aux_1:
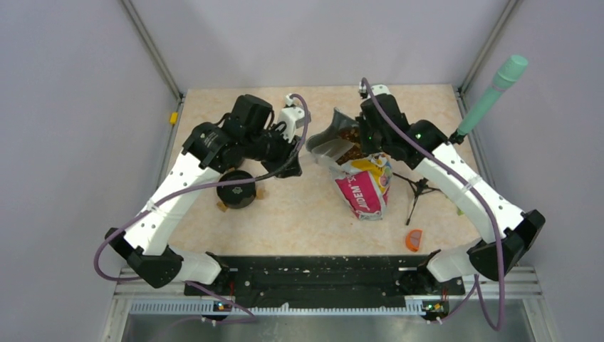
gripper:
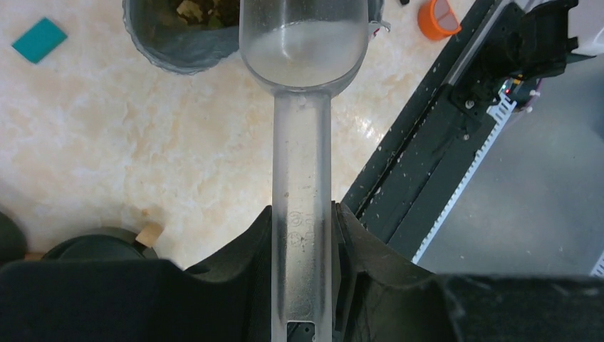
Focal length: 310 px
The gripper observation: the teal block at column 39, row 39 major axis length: 5.2 cm.
